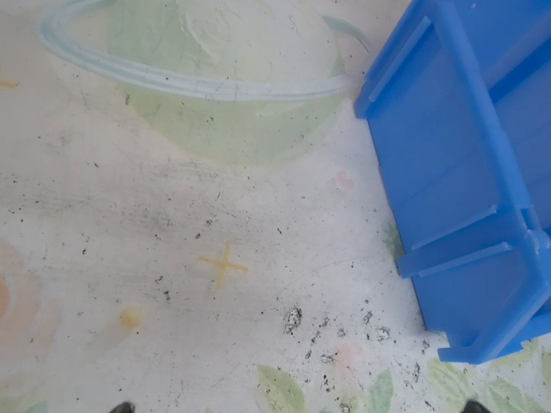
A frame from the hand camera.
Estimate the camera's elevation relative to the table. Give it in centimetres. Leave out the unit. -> 22.8
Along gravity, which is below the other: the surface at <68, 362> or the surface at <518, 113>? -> surface at <68, 362>
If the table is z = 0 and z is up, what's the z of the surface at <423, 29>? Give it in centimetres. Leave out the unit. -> 9.8
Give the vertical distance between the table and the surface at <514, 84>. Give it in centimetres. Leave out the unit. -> 5.3
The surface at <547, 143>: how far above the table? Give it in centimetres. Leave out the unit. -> 5.8
